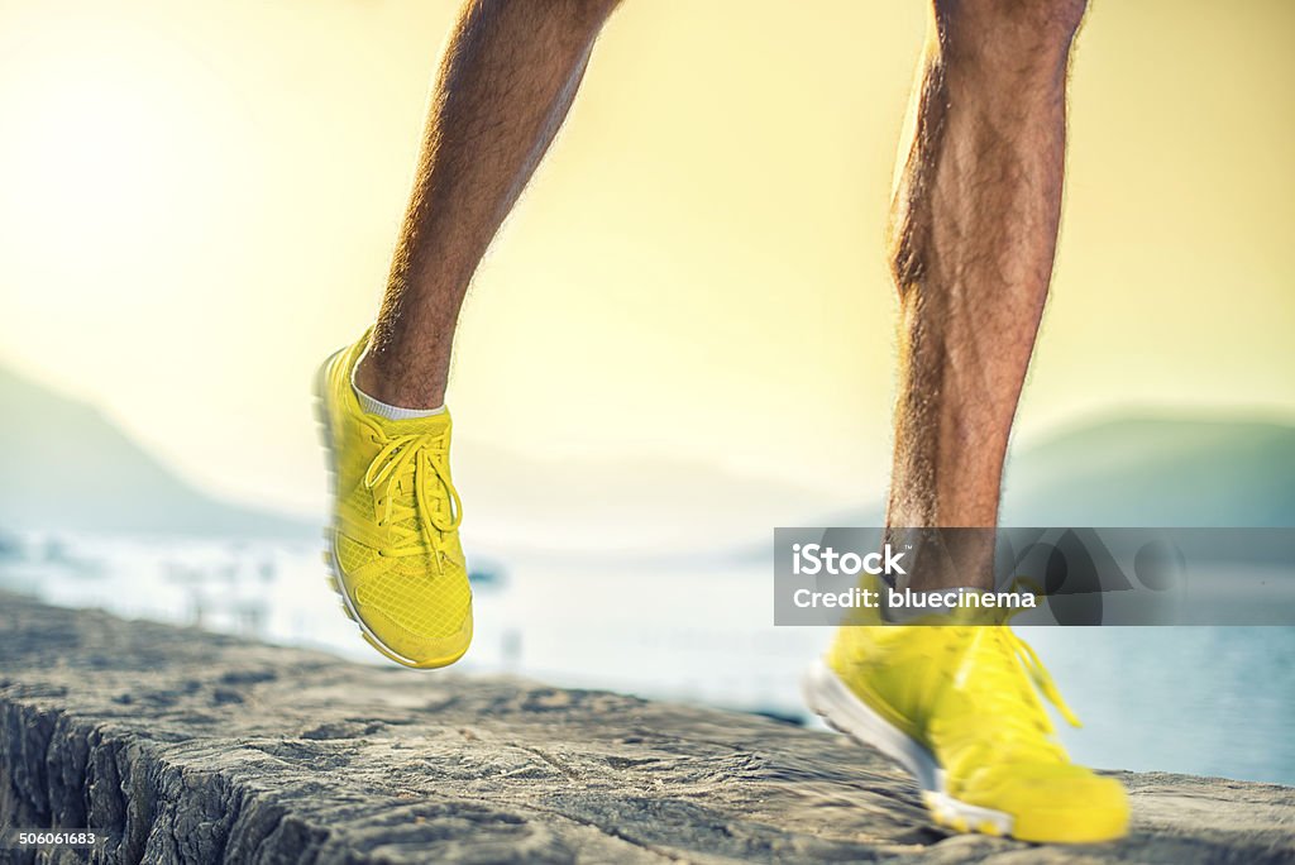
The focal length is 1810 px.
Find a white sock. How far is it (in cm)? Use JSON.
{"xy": [388, 409], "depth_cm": 140.9}
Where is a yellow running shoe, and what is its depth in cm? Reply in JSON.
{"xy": [393, 525], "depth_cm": 142.3}
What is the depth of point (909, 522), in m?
1.275
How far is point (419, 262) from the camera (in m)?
1.364
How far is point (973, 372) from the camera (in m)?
1.264
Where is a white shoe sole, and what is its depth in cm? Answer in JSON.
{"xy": [333, 527], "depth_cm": 144.1}
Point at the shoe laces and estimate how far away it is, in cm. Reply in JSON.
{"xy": [1013, 686], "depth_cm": 123.8}
